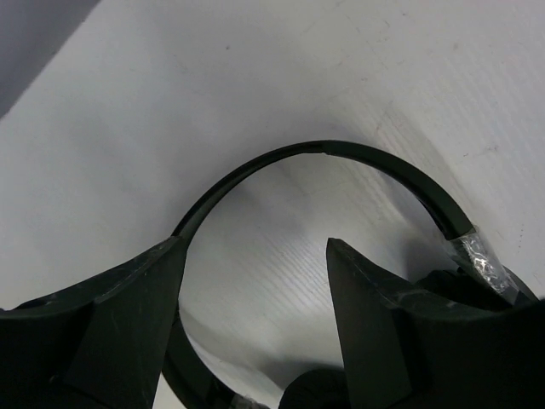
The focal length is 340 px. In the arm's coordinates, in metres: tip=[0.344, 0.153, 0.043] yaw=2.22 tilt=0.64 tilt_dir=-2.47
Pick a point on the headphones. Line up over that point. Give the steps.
Headphones: at (320, 388)
Spot straight below the gripper: (257, 226)
Gap right in the image ≈ 0.036 m
Gap up in the image ≈ -0.095 m
Image right, in the arm's axes = (cos(yaw), sin(yaw)) = (cos(2.22), sin(2.22)) = (-0.605, 0.797)
Image up, in the arm's axes = (-sin(yaw), cos(yaw)) = (-0.797, -0.605)
Move = gap right × image right + gap up × image up = 0.036 × (-0.605, 0.797) + (-0.095) × (-0.797, -0.605) = (0.054, 0.086) m
Goal = tip + move = (0.344, 0.153) + (0.054, 0.086) = (0.398, 0.239) m
Distance to move = √(0.054² + 0.086²) = 0.102 m
Lined up before the move (within 0.02 m)? 0.102 ≥ 0.02, so no
